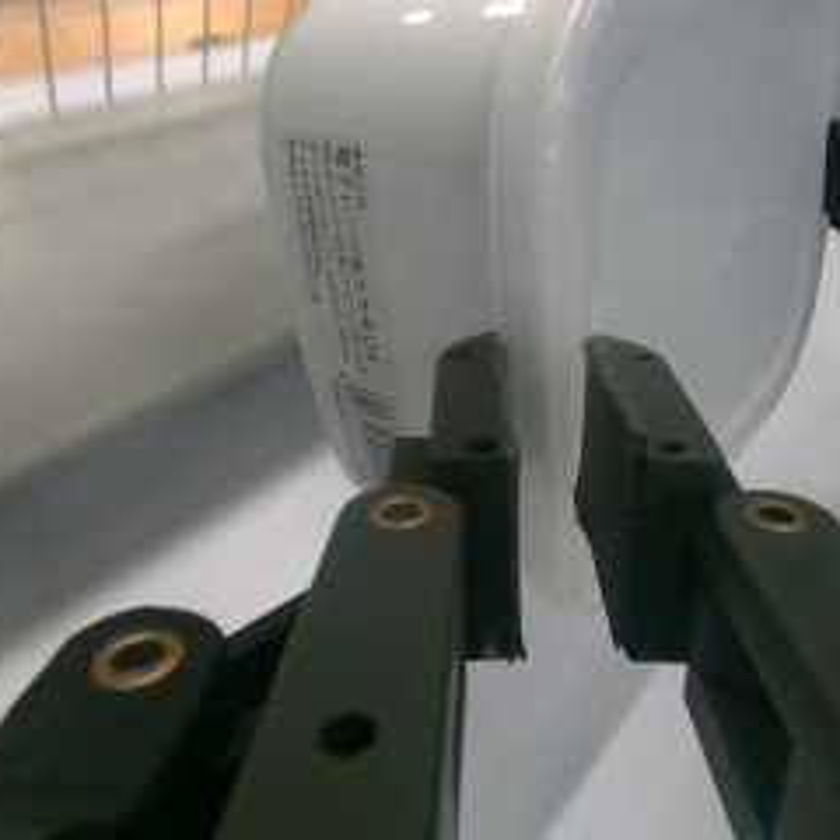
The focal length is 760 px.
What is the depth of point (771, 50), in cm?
15.6
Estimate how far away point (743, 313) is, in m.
0.189
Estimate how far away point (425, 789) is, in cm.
4.7
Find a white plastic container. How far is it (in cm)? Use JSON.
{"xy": [540, 155], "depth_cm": 10.4}
